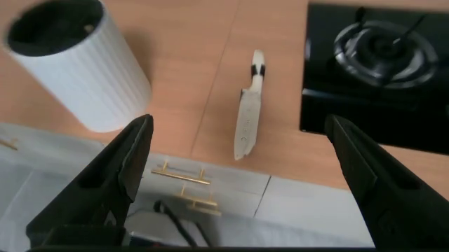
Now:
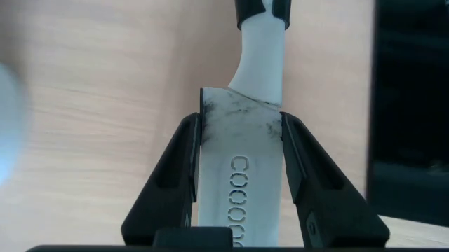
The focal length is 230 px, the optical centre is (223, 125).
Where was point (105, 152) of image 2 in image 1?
[177, 103]
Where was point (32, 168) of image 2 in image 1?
[142, 108]
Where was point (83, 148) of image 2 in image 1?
[167, 101]
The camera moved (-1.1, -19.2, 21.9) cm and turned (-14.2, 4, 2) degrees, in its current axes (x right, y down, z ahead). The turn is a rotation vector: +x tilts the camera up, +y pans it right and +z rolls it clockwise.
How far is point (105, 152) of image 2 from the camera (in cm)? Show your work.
In image 1: (177, 103)
Lens distortion: small
Without the rotation = (177, 103) rotated by (14.2, -4, -2) degrees = (155, 44)
Parallax in y = 44 - 152 = -108 px
Pixels from centre = 44 - 125 = -81 px
Depth = (focal length * move down - pixels from centre * move ahead) / parallax = (230 * (-19.2) - (-81) * 21.9) / (-108) = (-4416 - (-1773.9)) / (-108) = -2642.1 / (-108) = 24.5 cm
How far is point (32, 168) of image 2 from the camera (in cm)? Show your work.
In image 1: (142, 108)
Lens distortion: small
Without the rotation = (142, 108) rotated by (14.2, -4, -2) degrees = (117, 50)
Parallax in y = 50 - 168 = -118 px
Pixels from centre = 50 - 125 = -75 px
Depth = (focal length * move down - pixels from centre * move ahead) / parallax = (230 * (-19.2) - (-75) * 21.9) / (-118) = (-4416 - (-1642.5)) / (-118) = -2773.5 / (-118) = 23.5 cm
